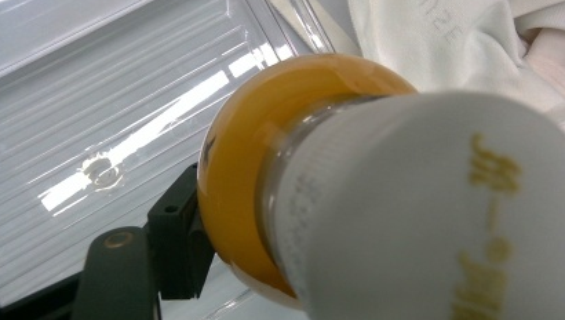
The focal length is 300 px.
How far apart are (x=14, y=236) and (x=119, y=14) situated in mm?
144

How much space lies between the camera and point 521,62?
17.5 cm

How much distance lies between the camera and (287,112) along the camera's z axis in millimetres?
81

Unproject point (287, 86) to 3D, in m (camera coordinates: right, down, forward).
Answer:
(0.001, -0.020, 0.082)

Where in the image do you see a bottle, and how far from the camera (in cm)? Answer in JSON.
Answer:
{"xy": [379, 200], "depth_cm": 4.3}

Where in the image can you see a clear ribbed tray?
(117, 97)

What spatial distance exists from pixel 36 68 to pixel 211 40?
100 millimetres

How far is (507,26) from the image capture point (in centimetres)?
16.4

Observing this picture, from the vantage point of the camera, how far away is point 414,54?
0.17 metres

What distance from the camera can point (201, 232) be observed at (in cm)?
8.7

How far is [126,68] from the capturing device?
0.18 meters

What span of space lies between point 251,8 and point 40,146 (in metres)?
0.15

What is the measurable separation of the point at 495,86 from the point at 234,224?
0.594ft

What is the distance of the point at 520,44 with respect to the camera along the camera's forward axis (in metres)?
0.19

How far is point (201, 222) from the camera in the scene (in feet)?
0.29

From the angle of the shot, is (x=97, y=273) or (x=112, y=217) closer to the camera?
(x=97, y=273)

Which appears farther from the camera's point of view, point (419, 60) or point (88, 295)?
point (419, 60)

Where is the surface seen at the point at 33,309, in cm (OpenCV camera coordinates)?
(-5.8, 3.5, 7.0)

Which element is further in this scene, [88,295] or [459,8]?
[459,8]
